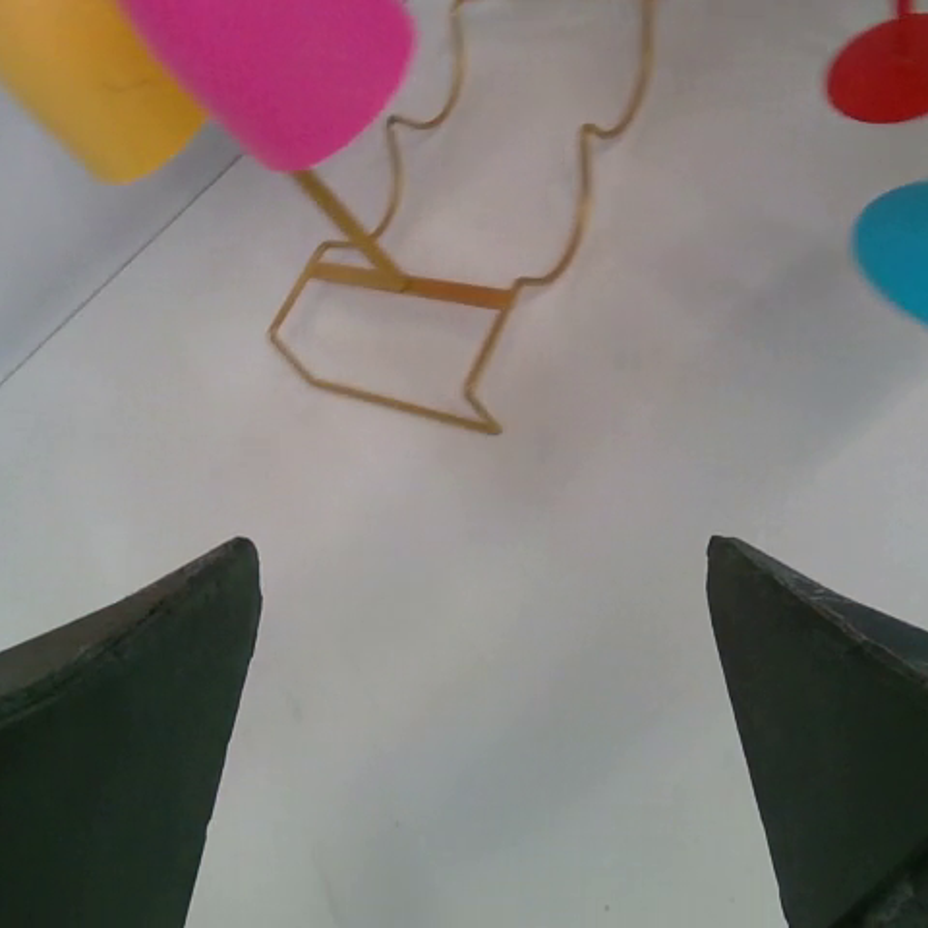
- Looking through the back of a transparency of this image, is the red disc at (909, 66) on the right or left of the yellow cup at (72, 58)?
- left
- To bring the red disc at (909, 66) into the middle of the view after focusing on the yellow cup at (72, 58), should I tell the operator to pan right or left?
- right
